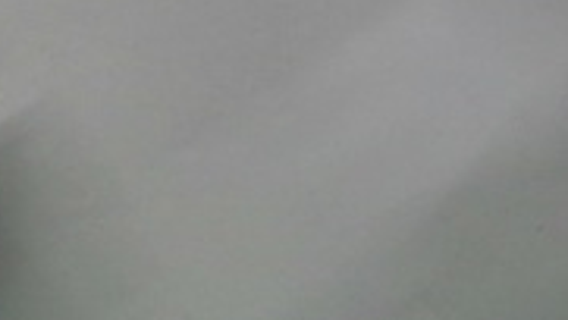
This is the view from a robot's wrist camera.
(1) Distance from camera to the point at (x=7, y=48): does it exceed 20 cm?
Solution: No
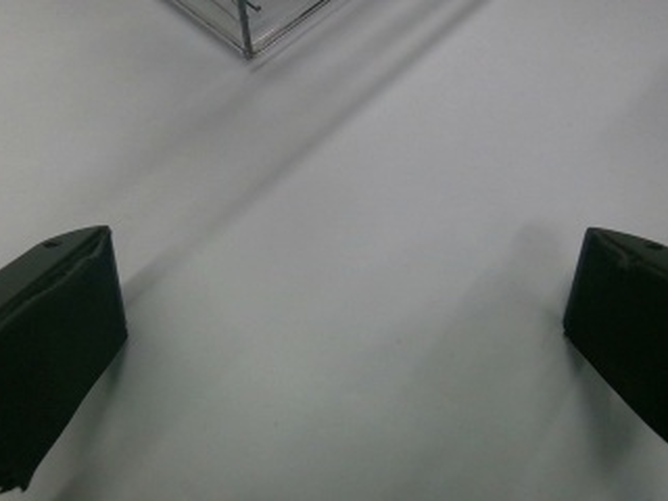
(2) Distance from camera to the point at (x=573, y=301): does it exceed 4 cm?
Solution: Yes
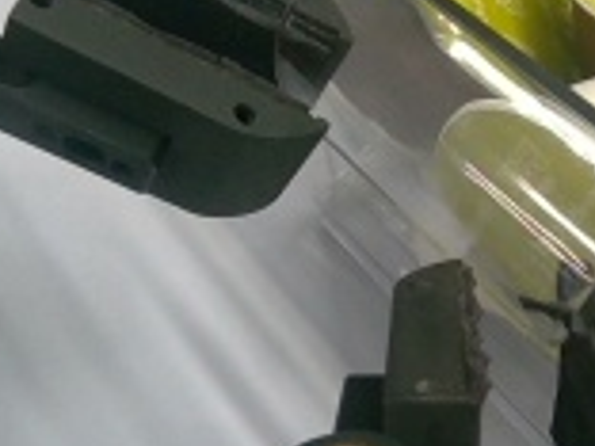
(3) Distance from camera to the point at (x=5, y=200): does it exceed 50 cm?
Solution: No
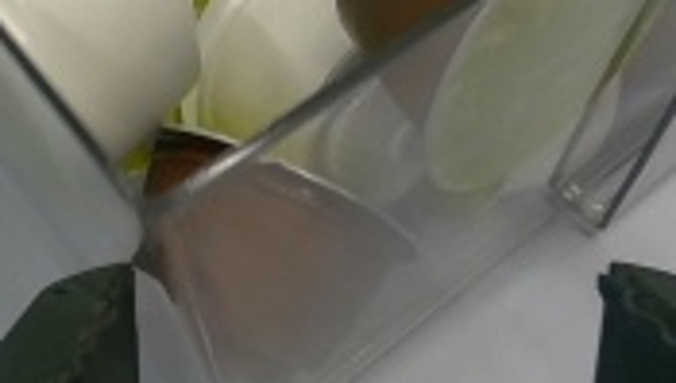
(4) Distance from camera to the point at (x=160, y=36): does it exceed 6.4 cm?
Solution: Yes
